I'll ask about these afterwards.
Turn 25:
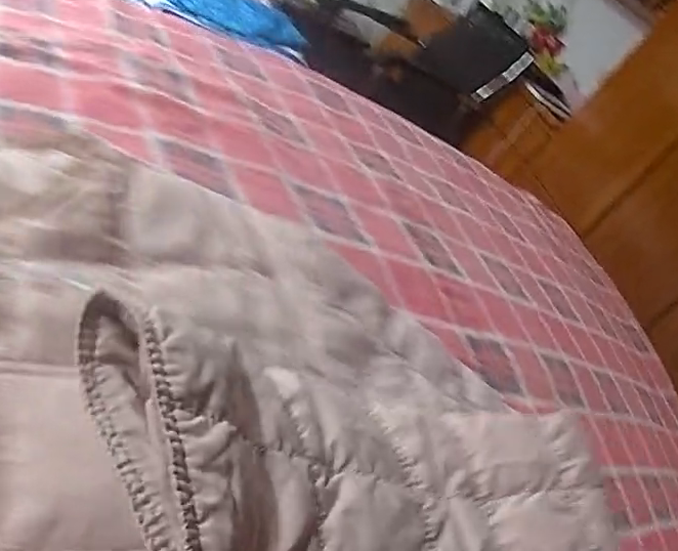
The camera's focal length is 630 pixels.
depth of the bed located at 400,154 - 569 mm
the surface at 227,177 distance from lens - 359 mm
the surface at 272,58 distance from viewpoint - 579 mm
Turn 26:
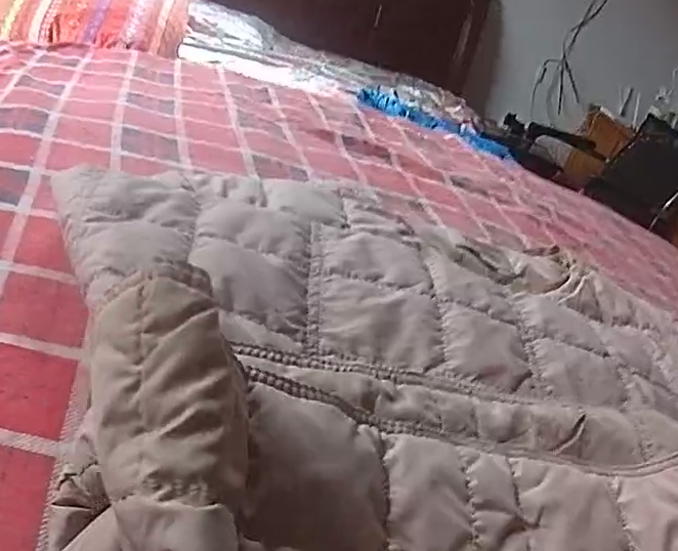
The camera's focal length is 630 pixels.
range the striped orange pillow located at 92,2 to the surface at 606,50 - 2521 mm
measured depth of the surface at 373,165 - 540 mm
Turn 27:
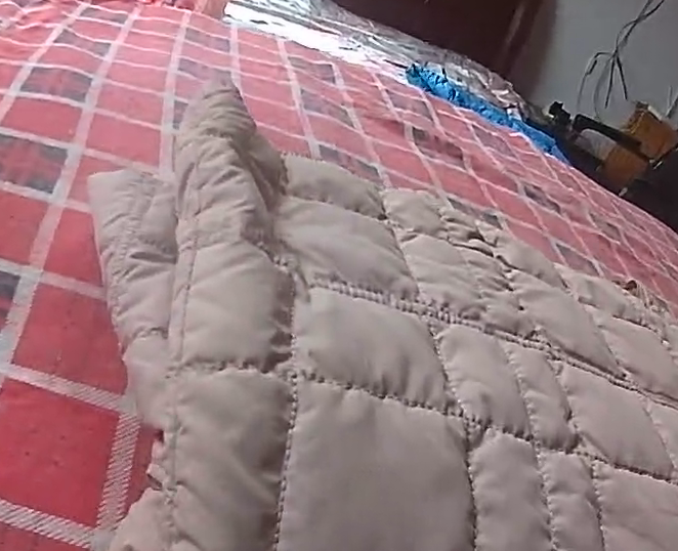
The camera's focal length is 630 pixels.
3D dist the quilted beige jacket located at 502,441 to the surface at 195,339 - 90 mm
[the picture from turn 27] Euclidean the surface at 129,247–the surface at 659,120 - 3023 mm
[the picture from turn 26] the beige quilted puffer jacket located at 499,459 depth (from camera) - 218 mm
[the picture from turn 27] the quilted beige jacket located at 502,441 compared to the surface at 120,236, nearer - The quilted beige jacket located at 502,441
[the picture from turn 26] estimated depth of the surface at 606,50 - 2848 mm
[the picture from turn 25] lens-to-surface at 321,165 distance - 448 mm
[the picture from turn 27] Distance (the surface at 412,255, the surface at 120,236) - 107 mm
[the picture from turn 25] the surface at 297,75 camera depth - 572 mm
